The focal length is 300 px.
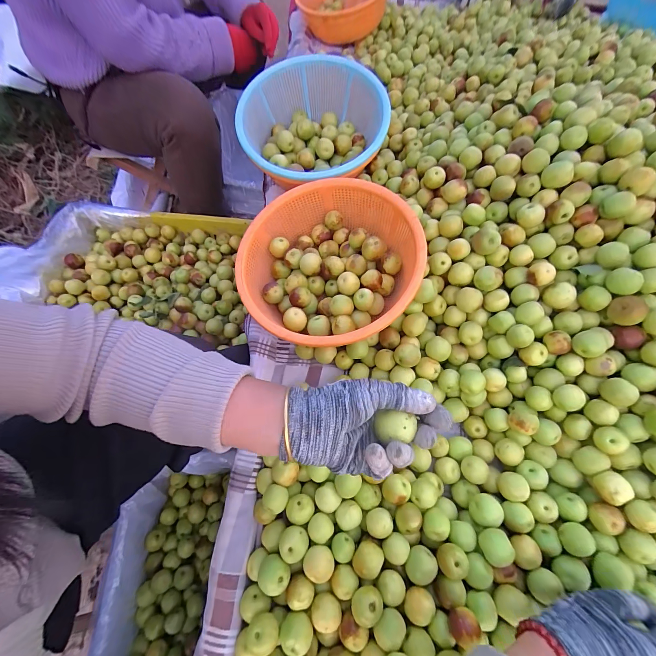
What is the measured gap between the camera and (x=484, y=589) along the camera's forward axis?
12.97 inches

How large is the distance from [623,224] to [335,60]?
1.796 feet

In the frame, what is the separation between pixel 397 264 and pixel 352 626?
1.460ft

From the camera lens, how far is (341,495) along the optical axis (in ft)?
1.186

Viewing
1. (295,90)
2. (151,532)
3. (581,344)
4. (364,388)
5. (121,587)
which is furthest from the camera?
(295,90)

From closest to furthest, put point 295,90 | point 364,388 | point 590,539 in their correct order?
1. point 364,388
2. point 590,539
3. point 295,90

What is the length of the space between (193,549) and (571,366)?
2.250ft

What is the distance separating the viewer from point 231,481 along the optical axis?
0.390 meters

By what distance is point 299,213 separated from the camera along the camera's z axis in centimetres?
50.4

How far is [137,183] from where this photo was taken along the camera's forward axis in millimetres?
1146

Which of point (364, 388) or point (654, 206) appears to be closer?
point (364, 388)

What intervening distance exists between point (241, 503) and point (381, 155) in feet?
2.068

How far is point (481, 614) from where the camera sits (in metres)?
0.317

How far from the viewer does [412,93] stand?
69.6 cm

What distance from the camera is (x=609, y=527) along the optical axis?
340mm

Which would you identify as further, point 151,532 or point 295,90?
point 295,90

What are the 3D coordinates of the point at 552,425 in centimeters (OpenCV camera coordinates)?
(29.0, 12.7, 38.9)

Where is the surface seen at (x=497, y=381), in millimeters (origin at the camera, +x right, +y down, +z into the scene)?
(231, 73, 409)

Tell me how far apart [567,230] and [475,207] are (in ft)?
0.418

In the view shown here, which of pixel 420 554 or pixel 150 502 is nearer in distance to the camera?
pixel 420 554

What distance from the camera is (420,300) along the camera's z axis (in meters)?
0.447

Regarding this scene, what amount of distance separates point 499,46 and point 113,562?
133.1cm

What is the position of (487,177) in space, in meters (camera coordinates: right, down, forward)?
(0.251, -0.237, 0.473)
